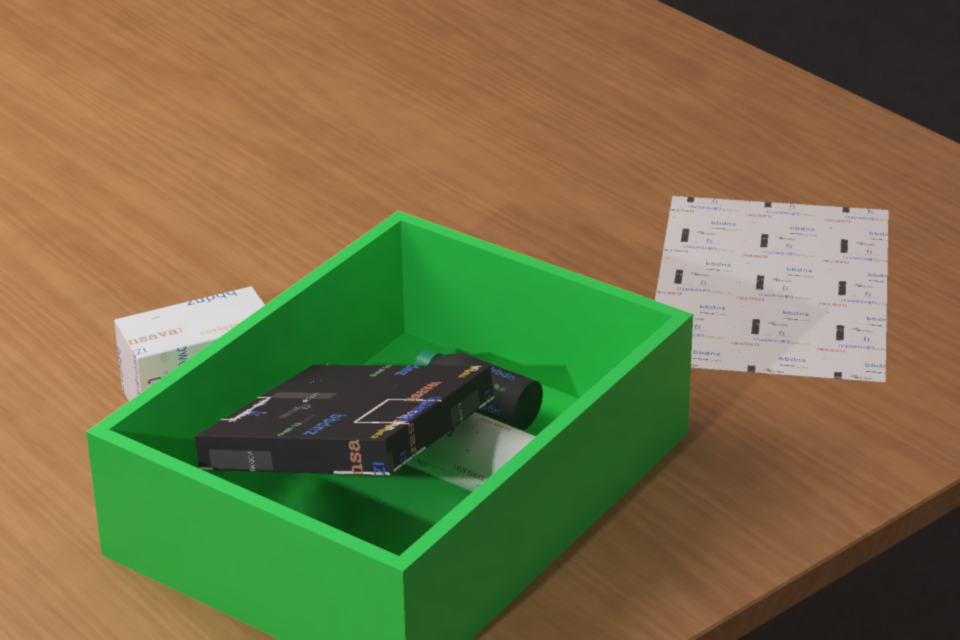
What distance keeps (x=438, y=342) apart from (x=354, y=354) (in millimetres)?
83

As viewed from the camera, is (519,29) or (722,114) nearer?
(722,114)

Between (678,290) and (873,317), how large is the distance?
180 millimetres

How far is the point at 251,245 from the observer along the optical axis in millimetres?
2281

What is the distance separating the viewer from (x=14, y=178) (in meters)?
2.395

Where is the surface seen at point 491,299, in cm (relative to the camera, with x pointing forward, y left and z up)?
(206.2, -1.0, 1.8)

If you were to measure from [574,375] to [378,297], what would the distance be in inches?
7.40

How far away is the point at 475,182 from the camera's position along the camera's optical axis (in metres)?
2.378

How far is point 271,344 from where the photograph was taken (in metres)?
1.974

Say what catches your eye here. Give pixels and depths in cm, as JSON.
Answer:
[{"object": "box", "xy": [345, 419], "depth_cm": 181.4}]

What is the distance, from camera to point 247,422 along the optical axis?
183.5cm

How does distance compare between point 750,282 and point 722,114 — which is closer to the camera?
point 750,282

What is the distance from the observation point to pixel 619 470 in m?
1.926

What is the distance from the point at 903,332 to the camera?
2.142m

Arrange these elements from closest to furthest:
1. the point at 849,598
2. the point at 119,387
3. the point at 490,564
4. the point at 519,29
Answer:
the point at 490,564 < the point at 119,387 < the point at 519,29 < the point at 849,598

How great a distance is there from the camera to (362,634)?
5.703 feet

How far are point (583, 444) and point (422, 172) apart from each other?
60.9 cm

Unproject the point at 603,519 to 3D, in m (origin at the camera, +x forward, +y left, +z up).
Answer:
(1.919, -0.099, -0.160)
